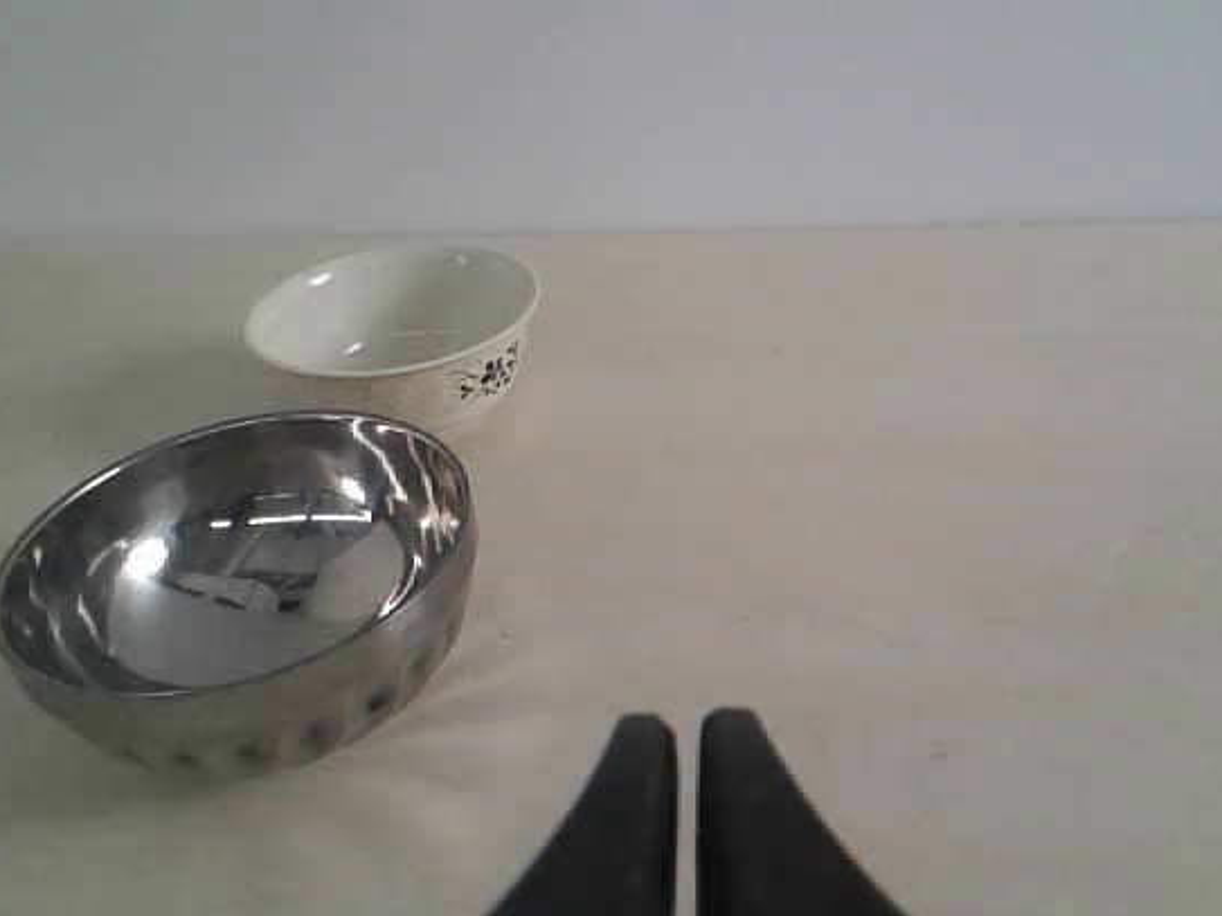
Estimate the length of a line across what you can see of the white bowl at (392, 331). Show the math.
True size ≈ 12.7 cm
Edge pixels: (263, 297), (525, 355)
Size in the image = sqrt((525 - 263)^2 + (355 - 297)^2) = 268 px
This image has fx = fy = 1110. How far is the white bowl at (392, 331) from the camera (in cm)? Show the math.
Distance from the camera = focal length * true size / size in the image = 1110 * 12.7 / 268 = 52.6 cm
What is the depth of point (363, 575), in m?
0.376
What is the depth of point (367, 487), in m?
0.384
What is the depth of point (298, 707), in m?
0.297
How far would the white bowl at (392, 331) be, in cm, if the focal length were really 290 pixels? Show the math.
Distance from the camera = focal length * true size / size in the image = 290 * 12.7 / 268 = 13.7 cm
